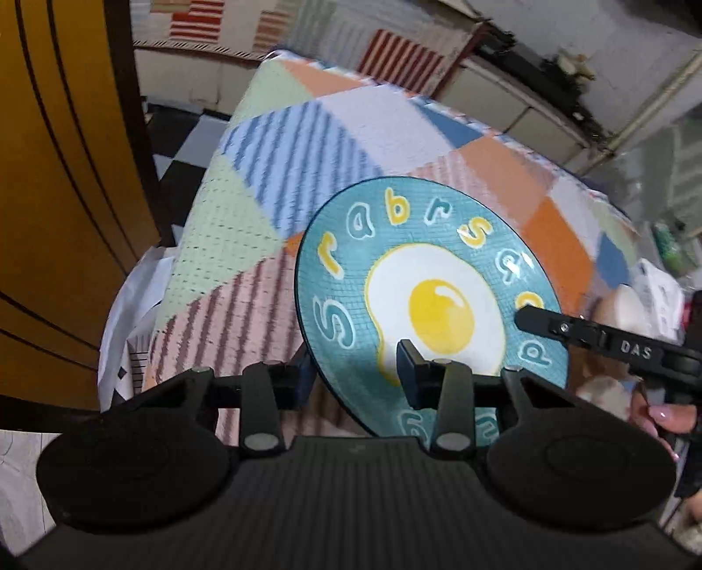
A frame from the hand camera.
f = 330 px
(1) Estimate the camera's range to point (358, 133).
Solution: 300 mm.
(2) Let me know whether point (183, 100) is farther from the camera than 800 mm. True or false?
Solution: True.
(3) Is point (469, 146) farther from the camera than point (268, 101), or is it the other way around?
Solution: Point (469, 146).
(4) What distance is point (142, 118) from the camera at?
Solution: 288 mm.
